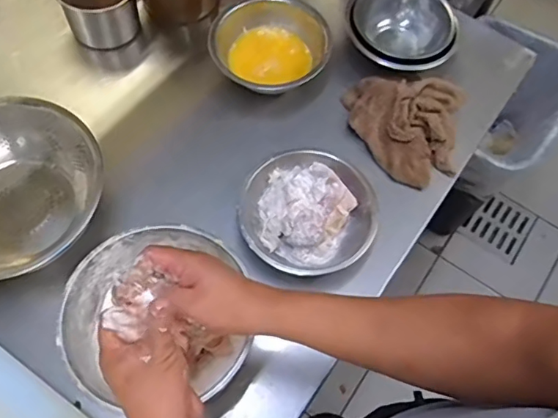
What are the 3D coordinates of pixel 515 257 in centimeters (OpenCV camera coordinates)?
(75.6, 15.6, 169.5)

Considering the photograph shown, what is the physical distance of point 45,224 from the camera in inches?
27.28

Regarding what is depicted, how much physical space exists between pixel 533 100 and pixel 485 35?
0.69 metres

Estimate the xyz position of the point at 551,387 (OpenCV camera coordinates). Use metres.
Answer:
(0.209, 0.137, 0.406)

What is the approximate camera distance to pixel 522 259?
1.70 m

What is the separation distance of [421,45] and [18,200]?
64.3cm

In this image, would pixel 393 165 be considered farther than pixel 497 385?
Yes

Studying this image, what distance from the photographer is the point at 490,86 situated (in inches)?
33.70

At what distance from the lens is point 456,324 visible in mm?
443

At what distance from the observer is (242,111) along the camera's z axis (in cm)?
80.0

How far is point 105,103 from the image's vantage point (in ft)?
2.65

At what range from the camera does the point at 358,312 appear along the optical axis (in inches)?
18.43

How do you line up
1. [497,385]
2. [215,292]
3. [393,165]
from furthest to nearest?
[393,165] > [215,292] > [497,385]

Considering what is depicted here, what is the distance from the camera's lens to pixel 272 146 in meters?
0.79

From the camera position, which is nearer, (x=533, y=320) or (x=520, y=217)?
(x=533, y=320)

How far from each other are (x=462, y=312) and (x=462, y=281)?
1.28m

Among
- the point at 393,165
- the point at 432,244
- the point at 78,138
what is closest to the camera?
the point at 78,138

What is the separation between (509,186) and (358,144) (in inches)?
46.22

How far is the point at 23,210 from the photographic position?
0.69 meters

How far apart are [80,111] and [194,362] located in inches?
16.53

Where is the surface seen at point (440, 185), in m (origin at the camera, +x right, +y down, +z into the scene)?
(0.234, -0.034, 0.773)

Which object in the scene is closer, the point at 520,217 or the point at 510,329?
the point at 510,329

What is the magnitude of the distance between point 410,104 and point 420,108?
16mm
